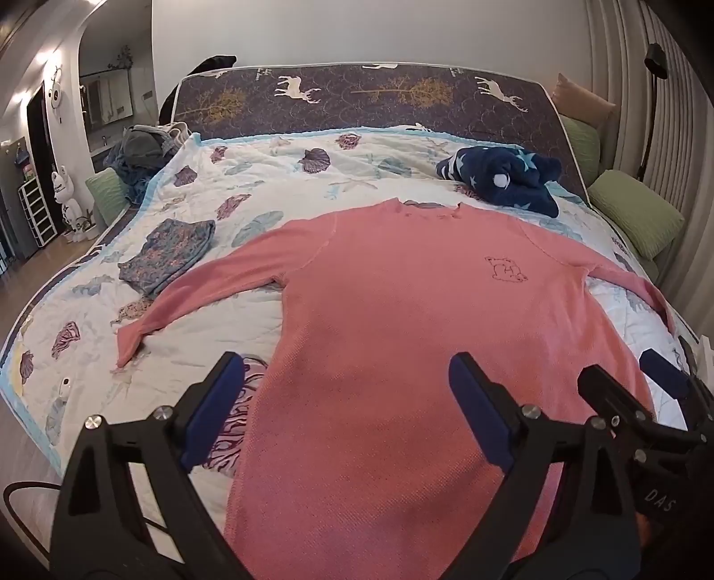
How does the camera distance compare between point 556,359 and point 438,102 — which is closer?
point 556,359

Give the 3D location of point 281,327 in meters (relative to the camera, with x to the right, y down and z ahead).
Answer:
(-0.058, 0.041, 0.245)

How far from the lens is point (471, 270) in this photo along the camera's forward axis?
28.3 centimetres

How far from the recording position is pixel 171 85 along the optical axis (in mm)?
1123

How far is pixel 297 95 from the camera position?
1.013m

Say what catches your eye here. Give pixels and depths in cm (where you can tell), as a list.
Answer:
- dark mattress (357,101): 97.8 cm
- white cartoon figurine (67,196)
- white shelf rack (38,209)
- white quilt (250,191): 64.7 cm
- black floor lamp (656,58)

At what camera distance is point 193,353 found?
23.7 centimetres

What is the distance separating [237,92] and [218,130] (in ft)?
0.755

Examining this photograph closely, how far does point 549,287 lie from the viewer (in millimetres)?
250

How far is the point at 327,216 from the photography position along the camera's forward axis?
405 mm

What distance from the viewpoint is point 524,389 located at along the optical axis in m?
0.163

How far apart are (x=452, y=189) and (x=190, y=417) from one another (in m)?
0.569

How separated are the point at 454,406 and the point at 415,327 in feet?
0.256

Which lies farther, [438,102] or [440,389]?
[438,102]

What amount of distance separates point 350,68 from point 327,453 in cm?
142.1

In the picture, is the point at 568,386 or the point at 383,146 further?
the point at 383,146

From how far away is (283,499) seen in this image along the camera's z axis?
123 mm

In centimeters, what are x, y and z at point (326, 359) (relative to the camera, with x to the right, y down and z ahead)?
(-1.4, 5.9, 20.5)
